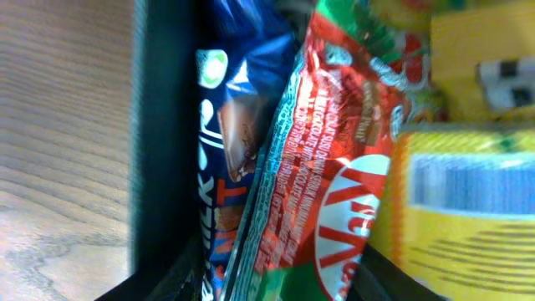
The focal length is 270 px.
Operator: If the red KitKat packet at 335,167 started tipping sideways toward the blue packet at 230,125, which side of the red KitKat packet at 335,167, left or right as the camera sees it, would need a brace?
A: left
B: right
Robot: A
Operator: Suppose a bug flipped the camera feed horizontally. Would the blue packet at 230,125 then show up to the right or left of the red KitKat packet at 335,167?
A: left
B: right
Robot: B
